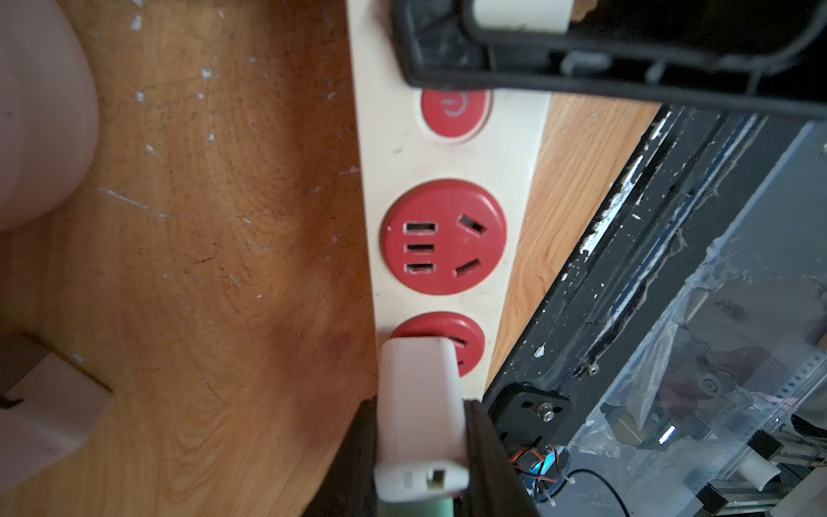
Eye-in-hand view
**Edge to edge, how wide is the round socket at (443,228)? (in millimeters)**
about 34 mm

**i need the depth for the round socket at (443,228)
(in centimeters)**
about 7.7 cm

